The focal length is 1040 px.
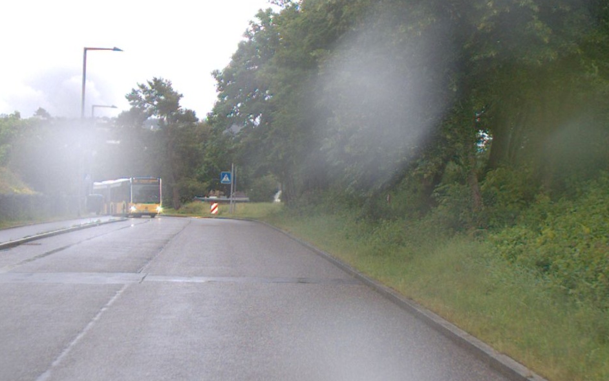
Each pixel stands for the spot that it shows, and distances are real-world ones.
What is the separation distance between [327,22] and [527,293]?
26493mm

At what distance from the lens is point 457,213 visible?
2343 cm

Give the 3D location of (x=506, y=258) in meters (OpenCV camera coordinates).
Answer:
(2.84, 0.91, 14.84)

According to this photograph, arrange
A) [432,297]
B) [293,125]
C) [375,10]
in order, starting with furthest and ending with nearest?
[293,125], [375,10], [432,297]

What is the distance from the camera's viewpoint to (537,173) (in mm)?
22476

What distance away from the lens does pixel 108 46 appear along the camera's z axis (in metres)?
52.0

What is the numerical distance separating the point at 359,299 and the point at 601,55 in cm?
929

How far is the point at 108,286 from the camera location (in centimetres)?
1482

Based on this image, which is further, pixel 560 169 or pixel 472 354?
pixel 560 169

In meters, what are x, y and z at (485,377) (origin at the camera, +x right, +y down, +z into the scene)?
(1.41, 1.39, 8.21)

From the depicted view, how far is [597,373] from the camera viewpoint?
762 cm

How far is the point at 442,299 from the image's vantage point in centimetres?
1219

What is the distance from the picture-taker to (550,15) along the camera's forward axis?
20.3 m

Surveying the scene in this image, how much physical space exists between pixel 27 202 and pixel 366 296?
29.0m

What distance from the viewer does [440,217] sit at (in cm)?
2522

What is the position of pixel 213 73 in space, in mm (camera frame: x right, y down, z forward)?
(-5491, -6746, 62986)

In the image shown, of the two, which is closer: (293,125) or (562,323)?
(562,323)

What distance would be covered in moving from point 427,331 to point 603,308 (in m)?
1.90

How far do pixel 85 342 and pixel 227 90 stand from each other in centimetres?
5394

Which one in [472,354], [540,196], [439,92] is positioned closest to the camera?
[472,354]

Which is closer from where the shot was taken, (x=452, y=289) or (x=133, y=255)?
(x=452, y=289)

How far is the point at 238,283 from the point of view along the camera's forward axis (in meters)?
15.5

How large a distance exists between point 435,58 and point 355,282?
6256mm
